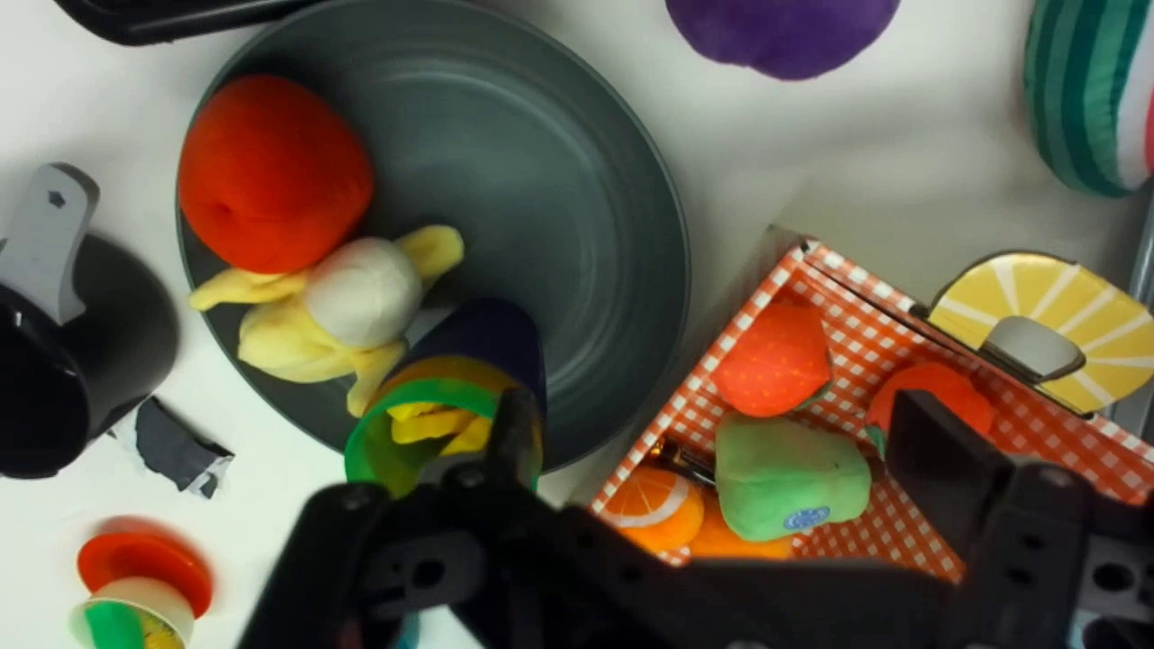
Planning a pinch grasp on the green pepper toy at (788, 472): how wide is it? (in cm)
5.5 centimetres
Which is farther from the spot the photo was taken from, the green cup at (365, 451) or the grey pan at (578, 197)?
The grey pan
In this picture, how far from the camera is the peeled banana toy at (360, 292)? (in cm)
28.7 centimetres
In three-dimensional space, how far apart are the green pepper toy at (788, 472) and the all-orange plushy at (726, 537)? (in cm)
6.6 centimetres
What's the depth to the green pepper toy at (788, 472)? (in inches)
12.6 inches
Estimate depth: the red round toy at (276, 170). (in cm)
26.3 centimetres
